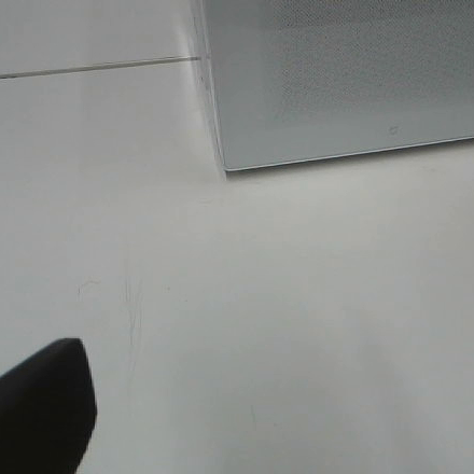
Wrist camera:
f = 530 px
The straight-line distance between the gripper tips and the microwave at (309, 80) is thirty-nine centimetres.
